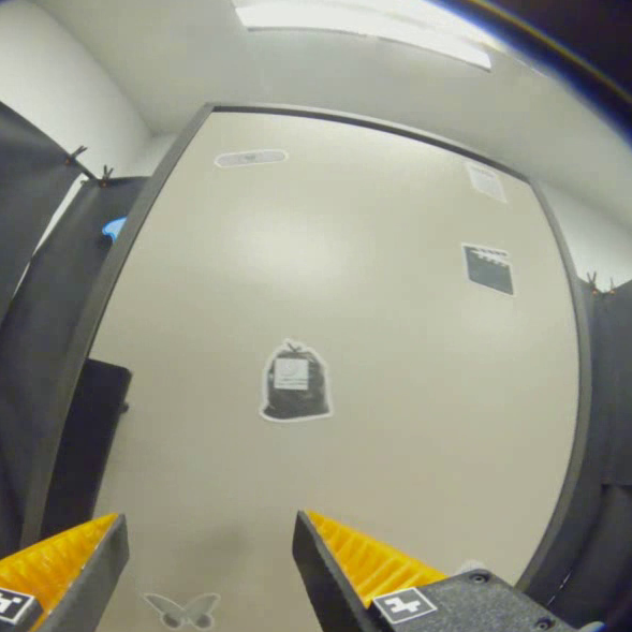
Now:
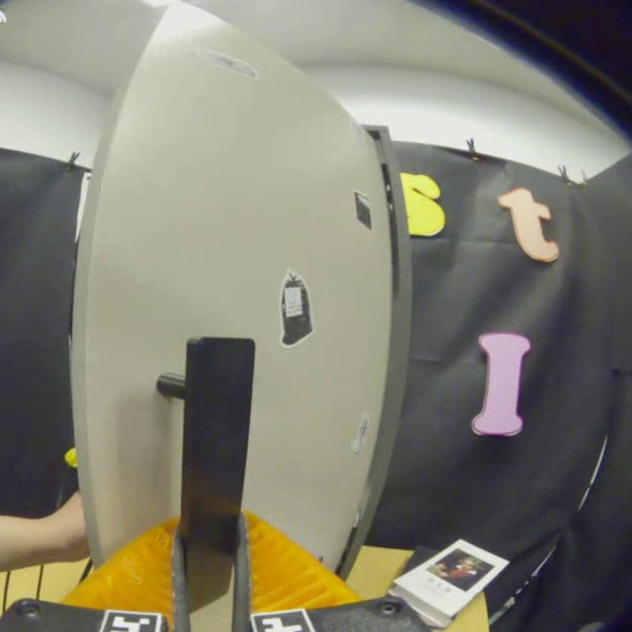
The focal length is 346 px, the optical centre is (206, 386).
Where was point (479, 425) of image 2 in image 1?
hidden
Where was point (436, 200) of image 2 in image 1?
hidden
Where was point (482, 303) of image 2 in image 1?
hidden
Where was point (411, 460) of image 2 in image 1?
hidden
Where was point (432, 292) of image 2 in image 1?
hidden
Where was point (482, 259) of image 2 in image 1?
hidden
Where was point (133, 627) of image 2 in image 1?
on the gripper
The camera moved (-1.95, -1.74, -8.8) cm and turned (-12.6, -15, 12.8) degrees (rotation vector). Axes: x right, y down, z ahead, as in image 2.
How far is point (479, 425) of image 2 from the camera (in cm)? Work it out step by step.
Match in image 1: hidden, so can't triangulate
Estimated depth ~ 61.0 cm
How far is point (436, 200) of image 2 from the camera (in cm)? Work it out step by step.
Match in image 1: hidden, so can't triangulate
Estimated depth ~ 62.4 cm
